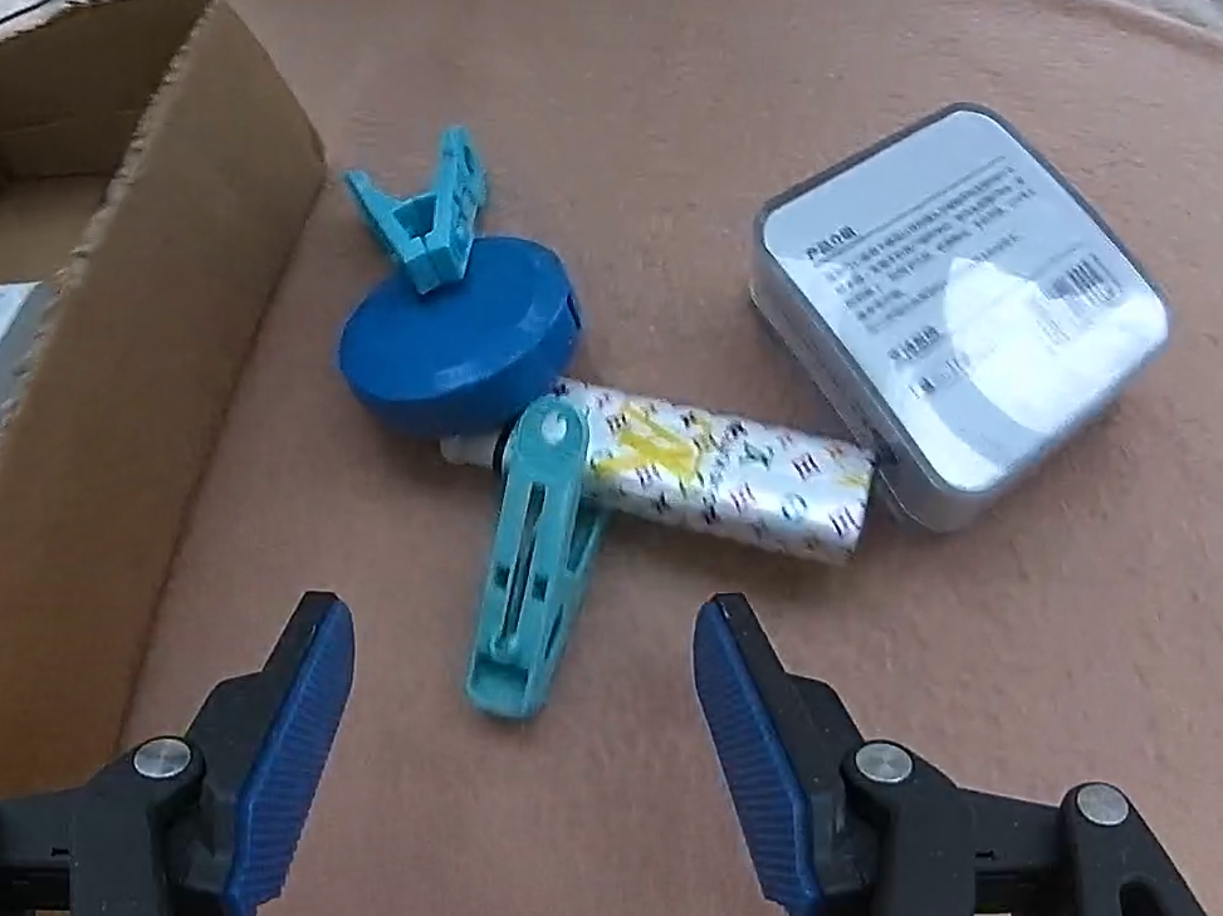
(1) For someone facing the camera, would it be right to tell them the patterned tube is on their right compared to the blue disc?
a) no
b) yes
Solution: a) no
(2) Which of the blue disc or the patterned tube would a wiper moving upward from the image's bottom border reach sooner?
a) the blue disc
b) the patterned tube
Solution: b) the patterned tube
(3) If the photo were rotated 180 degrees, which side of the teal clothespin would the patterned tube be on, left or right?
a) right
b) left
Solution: b) left
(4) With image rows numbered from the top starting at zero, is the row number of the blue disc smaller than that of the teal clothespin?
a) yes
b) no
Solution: a) yes
